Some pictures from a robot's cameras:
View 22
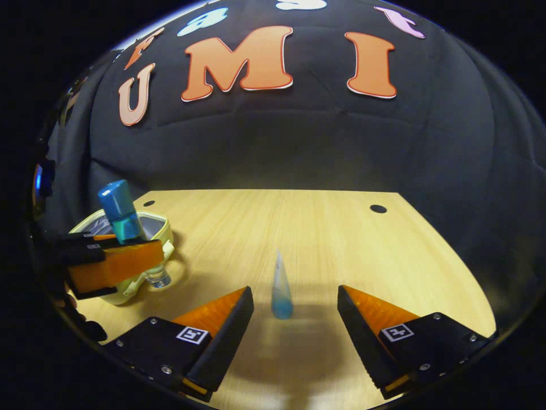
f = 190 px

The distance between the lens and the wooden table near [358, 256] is 13 inches.
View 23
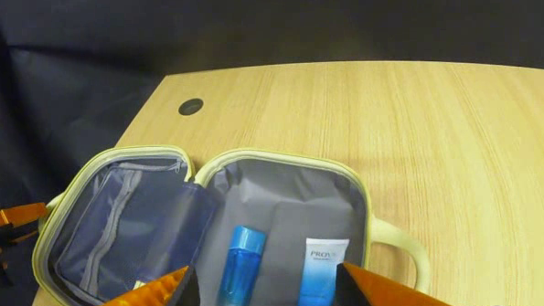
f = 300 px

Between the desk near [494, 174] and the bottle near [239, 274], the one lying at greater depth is the desk.
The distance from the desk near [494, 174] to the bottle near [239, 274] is 16 inches.
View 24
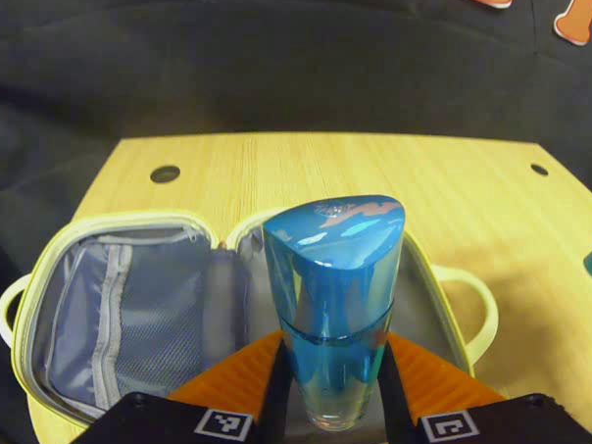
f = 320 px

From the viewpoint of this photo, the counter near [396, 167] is 25 inches away.
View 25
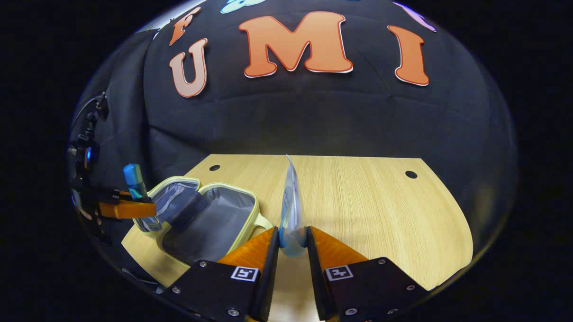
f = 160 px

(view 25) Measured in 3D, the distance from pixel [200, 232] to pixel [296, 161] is 19 inches.
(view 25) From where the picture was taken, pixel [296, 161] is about 26 inches away.
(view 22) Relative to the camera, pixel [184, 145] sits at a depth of 23 inches.
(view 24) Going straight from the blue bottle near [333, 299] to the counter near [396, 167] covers 24 inches.
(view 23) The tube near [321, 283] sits 11 inches from the camera.
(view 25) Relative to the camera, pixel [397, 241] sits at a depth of 10 inches.
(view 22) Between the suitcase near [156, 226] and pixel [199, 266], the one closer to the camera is pixel [199, 266].
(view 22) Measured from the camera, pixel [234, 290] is 11 inches away.
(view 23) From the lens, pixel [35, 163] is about 26 inches away.
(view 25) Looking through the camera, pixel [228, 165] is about 28 inches away.
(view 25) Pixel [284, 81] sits 18 inches from the camera.
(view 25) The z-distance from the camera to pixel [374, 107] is 18 inches.
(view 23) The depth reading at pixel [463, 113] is 18 inches.
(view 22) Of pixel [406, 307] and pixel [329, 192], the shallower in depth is pixel [406, 307].
